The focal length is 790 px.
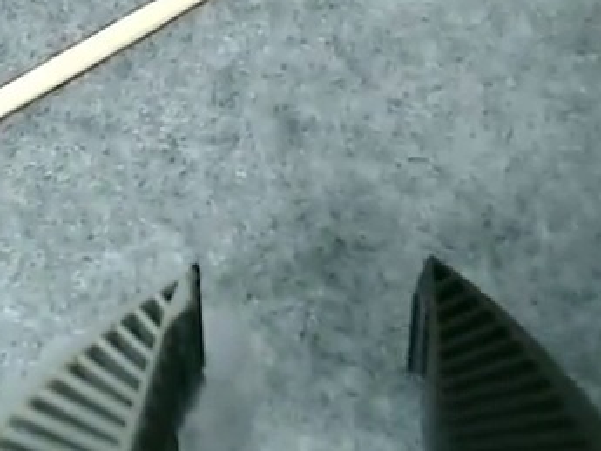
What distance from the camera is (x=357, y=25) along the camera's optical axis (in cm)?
16.3

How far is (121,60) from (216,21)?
0.022 m

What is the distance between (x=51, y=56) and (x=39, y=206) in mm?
32

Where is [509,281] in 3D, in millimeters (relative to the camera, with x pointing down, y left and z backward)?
(11, -41, -161)

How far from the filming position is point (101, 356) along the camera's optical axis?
0.348 feet

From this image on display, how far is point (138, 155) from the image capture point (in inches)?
6.46

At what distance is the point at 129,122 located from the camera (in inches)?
6.45

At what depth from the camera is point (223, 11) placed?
6.44 inches

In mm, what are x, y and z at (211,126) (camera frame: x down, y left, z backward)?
(-21, 19, -164)

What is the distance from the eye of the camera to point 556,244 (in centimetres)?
16.1

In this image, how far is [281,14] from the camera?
16.4 cm

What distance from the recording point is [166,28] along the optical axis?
0.535ft

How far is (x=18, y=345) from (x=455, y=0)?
0.115 meters

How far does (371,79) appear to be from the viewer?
0.534 ft

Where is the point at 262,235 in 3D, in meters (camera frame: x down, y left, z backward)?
(0.002, 0.008, -0.163)

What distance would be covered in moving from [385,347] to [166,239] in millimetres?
49

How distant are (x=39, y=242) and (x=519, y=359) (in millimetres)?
103

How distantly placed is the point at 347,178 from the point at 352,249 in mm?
15
